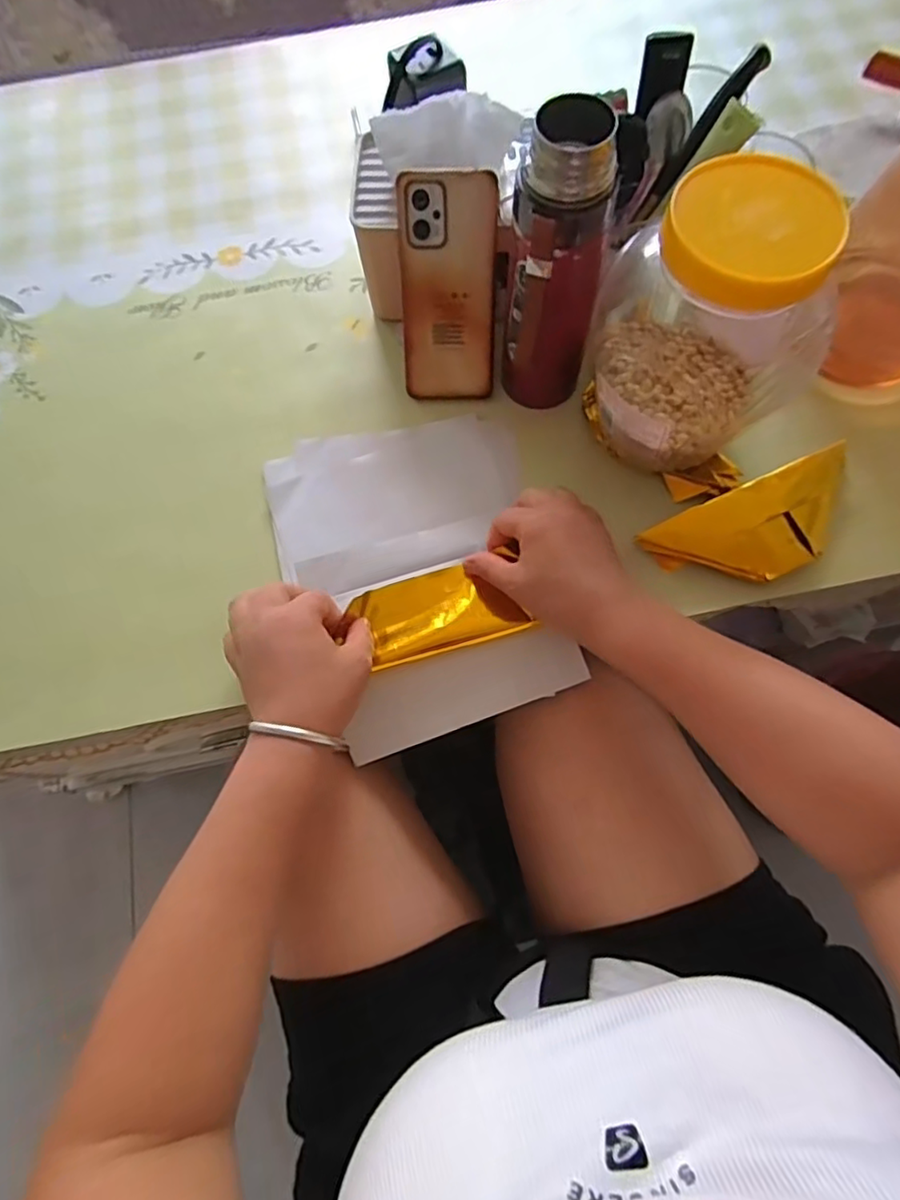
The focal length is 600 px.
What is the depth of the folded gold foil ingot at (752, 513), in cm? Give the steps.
Edge pixels: (637, 546), (845, 457)
True size across the view ≈ 17.5 cm
Size in pixels = √((845 - 637)² + (546 - 457)²) = 226 px
Depth = focal length × true size / size in pixels = 600 × 17.5 / 226 = 46.5 cm
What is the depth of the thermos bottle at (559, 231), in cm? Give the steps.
Edge pixels: (577, 92), (535, 409)
True size across the view ≈ 22.7 cm
Size in pixels = √((577 - 535)² + (409 - 92)²) = 320 px
Depth = focal length × true size / size in pixels = 600 × 22.7 / 320 = 42.6 cm
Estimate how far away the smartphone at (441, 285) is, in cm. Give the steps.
Edge pixels: (447, 170), (447, 399)
True size across the view ≈ 18.5 cm
Size in pixels = 399 - 170 = 229 px
Depth = focal length × true size / size in pixels = 600 × 18.5 / 229 = 48.5 cm
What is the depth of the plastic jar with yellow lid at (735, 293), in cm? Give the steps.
Edge pixels: (829, 180), (608, 446)
True size across the view ≈ 24.4 cm
Size in pixels = √((829 - 608)² + (446 - 180)²) = 346 px
Depth = focal length × true size / size in pixels = 600 × 24.4 / 346 = 42.3 cm
